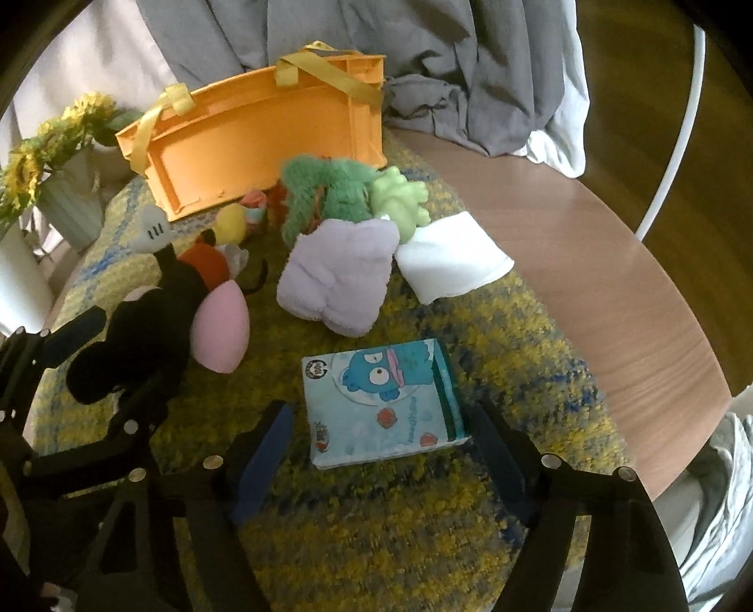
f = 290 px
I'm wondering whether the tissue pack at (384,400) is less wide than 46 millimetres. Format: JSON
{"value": false}
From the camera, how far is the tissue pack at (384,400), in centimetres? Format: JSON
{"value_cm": 12.1}
